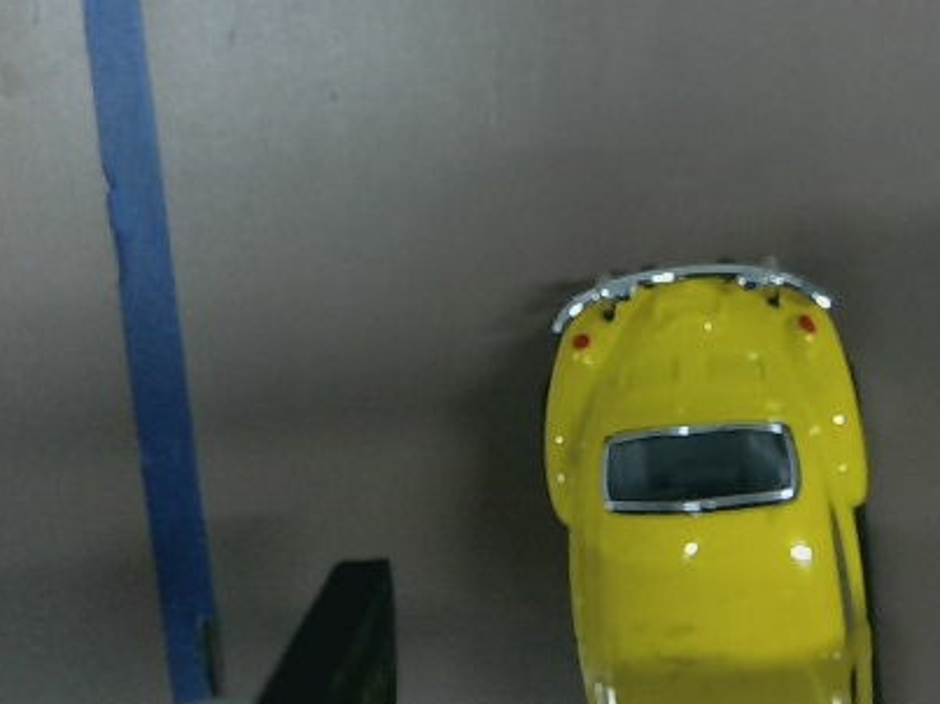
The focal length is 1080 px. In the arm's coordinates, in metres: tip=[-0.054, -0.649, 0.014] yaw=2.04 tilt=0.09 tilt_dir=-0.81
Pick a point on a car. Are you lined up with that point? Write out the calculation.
Car: at (707, 472)
Going straight down, the gripper lands at: (712, 589)
Offset right in the picture ≈ 0.000 m
Offset up in the picture ≈ 0.024 m
Picture right, in the arm's axes = (cos(yaw), sin(yaw)) = (cos(2.04), sin(2.04)) = (-0.452, 0.892)
Picture up, in the arm's axes = (-sin(yaw), cos(yaw)) = (-0.892, -0.452)
Move = offset right × picture right + offset up × picture up = 0.000 × (-0.452, 0.892) + 0.024 × (-0.892, -0.452) = (-0.021, -0.011) m
Goal = tip + move = (-0.054, -0.649) + (-0.021, -0.011) = (-0.075, -0.660) m
Length of the move = √((-0.021)² + (-0.011)²) = 0.024 m
Lined up (within 0.02 m)? 0.024 ≥ 0.02, so no
